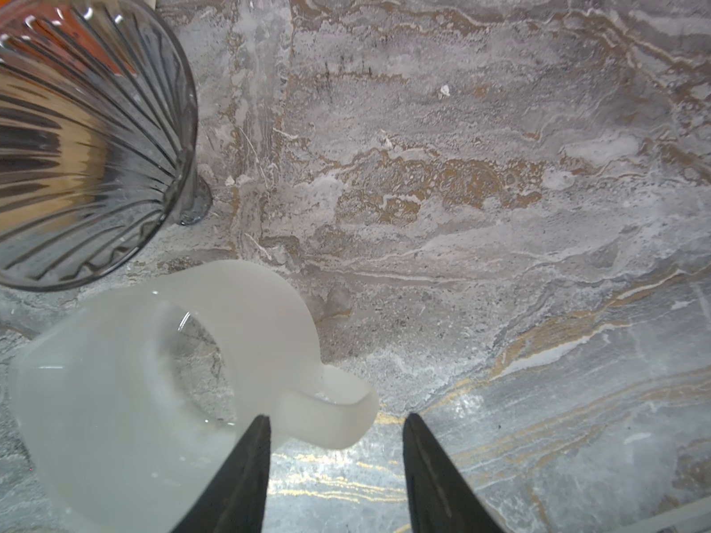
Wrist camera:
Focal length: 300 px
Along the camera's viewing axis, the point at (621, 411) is 0.170 meters out.
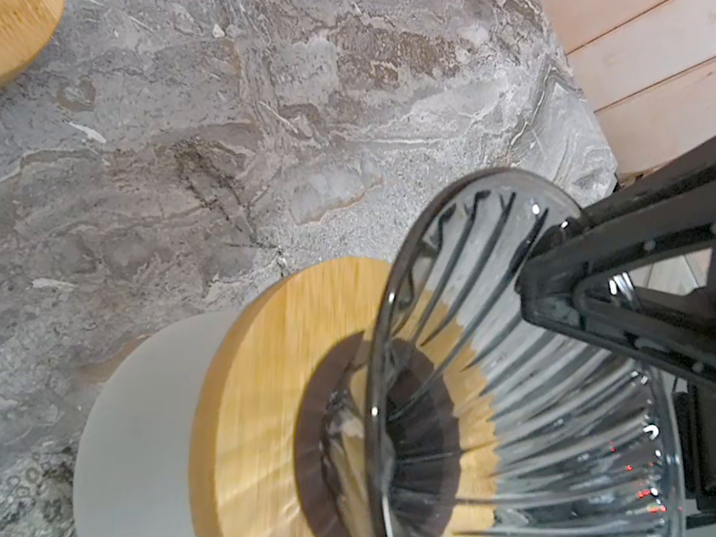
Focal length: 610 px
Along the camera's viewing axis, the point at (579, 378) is 0.169 meters out.
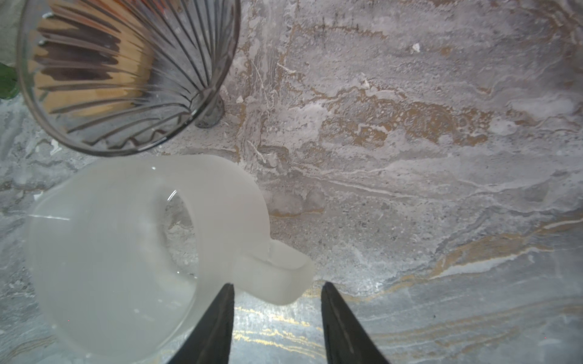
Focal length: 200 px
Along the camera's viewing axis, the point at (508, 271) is 0.138 meters out.
